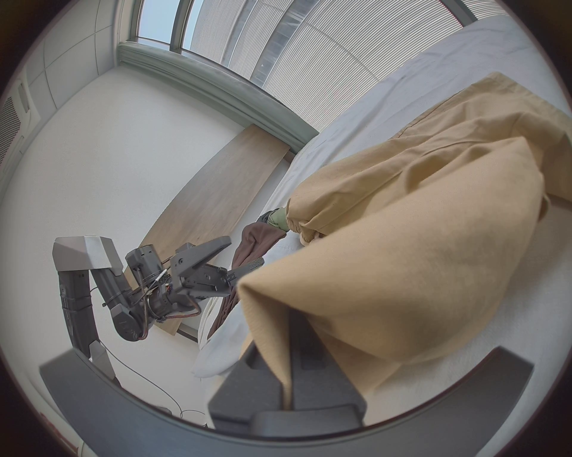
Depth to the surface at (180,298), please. Looks like 18.4 cm.
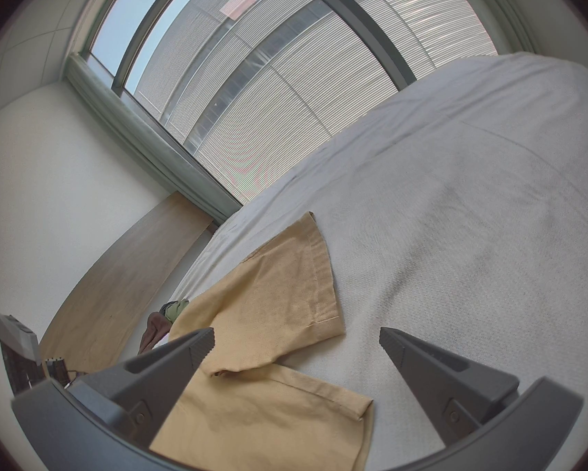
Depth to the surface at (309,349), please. Looks like 13.7 cm.
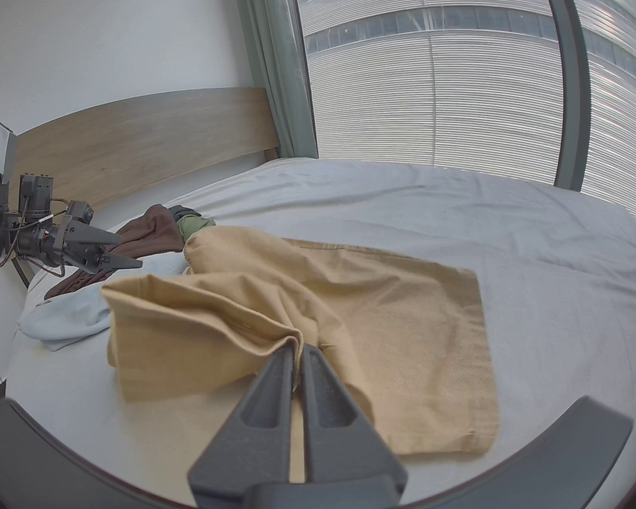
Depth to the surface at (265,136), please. Looks like 114.0 cm.
